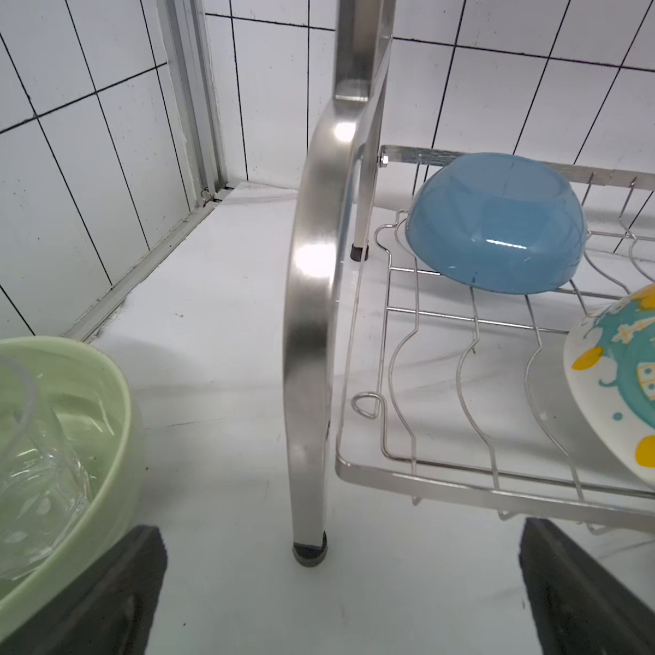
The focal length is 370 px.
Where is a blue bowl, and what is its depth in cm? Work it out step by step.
Pixel: (496, 221)
Opposite edges: (414, 201), (584, 243)
Span in the image = sqrt((584 - 414)^2 + (243 - 201)^2) = 175 px
True span ≈ 9.4 cm
Distance from the camera = focal length * true span / span in the image = 370 * 9.4 / 175 = 19.9 cm
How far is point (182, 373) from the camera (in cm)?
22.1
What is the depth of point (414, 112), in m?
0.320
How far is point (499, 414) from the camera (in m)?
0.197
